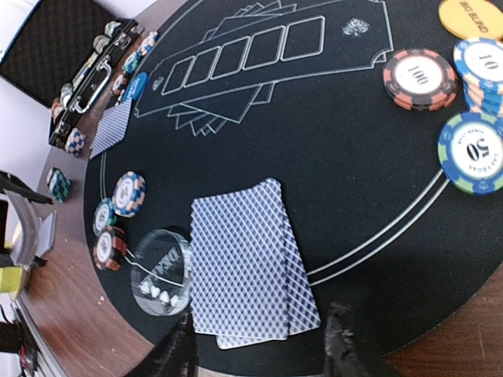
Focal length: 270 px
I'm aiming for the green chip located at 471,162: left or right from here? Right.
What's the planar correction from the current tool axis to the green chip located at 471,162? 9.5 cm to the right, 6.0 cm up.
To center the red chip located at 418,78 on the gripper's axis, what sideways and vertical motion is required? 8.3 cm to the right, 9.3 cm up.
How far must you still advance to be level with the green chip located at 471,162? 2.6 cm.
